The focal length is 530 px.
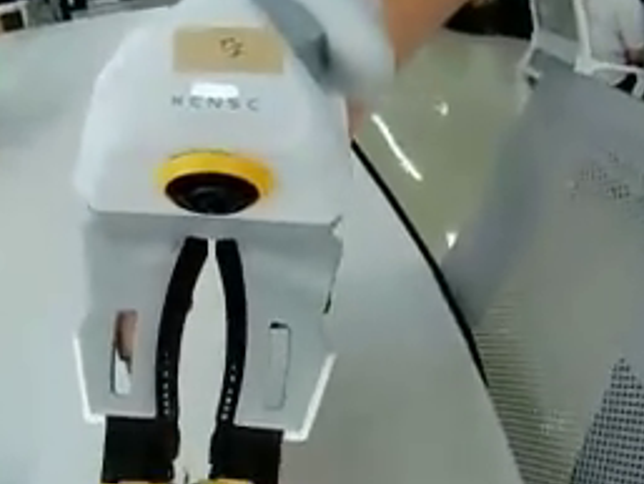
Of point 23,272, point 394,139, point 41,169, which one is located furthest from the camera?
point 394,139

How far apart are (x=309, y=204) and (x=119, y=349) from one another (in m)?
0.07

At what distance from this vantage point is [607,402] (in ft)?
0.77

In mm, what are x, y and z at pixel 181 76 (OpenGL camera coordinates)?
(-29, 36, -107)

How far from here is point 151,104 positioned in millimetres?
106

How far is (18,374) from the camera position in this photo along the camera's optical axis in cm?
26.3

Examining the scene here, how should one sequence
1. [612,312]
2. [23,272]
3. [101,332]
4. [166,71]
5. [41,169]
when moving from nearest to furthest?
[166,71] → [101,332] → [612,312] → [23,272] → [41,169]

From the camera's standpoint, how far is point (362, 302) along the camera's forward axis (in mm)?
337

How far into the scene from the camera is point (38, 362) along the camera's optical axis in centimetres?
27.3

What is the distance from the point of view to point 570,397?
0.849 feet

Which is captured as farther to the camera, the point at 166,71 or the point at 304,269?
the point at 304,269

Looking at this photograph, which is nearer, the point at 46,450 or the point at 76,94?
the point at 46,450

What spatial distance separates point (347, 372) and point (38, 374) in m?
0.18

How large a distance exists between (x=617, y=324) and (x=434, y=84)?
3761 millimetres

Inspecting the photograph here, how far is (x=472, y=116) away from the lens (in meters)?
3.21

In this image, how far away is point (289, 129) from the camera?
11.5 cm

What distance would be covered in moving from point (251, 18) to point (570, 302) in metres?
0.24

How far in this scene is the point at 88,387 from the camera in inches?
5.73

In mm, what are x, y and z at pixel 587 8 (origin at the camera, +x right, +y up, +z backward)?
(1106, 878, -1763)

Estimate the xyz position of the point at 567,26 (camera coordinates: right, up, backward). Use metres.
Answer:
(1.055, 0.844, -1.880)

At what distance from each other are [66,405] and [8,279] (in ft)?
0.46

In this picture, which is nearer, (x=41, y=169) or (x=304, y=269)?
(x=304, y=269)

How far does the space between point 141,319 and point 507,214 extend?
25.6 cm
